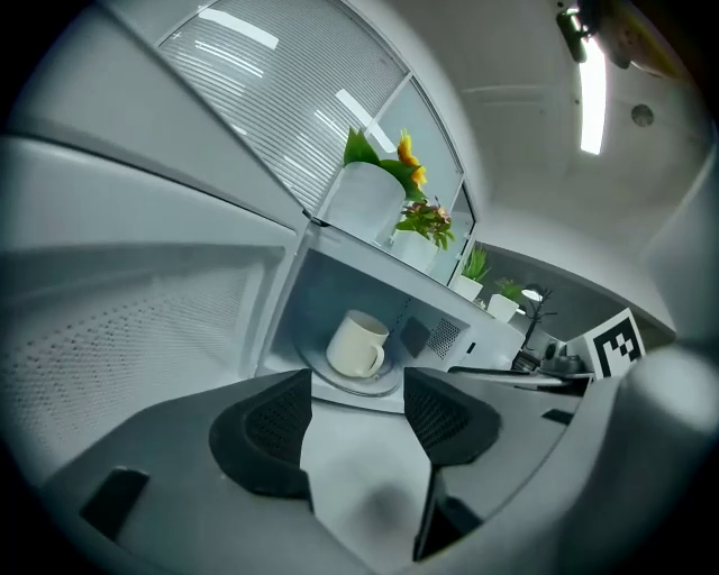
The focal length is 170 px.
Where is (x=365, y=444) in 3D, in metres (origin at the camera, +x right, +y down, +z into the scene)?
(0.009, 0.235, 0.199)

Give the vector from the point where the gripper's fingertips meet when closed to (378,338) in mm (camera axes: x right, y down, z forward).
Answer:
(21, 27, 146)

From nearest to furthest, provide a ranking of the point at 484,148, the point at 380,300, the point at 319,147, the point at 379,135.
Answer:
1. the point at 380,300
2. the point at 319,147
3. the point at 379,135
4. the point at 484,148

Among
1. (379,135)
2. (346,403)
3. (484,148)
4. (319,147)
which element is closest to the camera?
(346,403)

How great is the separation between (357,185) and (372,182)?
20mm

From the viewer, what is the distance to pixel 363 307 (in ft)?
1.564

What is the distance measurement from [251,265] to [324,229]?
96mm

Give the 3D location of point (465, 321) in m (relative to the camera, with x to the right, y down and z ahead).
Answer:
(0.171, 0.056, 0.245)

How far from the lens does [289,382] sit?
0.069 m

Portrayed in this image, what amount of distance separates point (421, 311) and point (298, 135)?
2.786 ft

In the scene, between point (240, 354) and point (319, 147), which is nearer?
point (240, 354)

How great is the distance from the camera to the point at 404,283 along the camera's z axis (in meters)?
0.213

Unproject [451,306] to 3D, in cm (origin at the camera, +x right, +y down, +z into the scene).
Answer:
(13.5, 2.8, 23.2)

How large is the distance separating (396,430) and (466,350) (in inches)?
7.40

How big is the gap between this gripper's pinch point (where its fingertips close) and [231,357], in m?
0.127

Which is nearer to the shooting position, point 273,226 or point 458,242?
point 273,226

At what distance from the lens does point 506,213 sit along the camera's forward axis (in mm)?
1855

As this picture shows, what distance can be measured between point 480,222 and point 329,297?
8.631 feet

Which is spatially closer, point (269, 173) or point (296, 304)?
point (269, 173)

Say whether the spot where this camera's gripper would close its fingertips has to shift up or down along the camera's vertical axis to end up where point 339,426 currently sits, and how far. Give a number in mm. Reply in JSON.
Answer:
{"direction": "down", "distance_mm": 159}

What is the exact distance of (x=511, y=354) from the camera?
0.239 metres

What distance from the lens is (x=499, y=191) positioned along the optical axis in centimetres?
193.4

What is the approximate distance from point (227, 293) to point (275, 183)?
7.3cm

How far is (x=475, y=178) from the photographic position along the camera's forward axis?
156.6 centimetres

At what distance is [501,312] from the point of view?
0.903ft

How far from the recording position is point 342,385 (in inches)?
9.17

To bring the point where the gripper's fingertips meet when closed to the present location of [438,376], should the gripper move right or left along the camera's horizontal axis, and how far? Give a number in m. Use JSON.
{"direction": "right", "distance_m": 0.030}
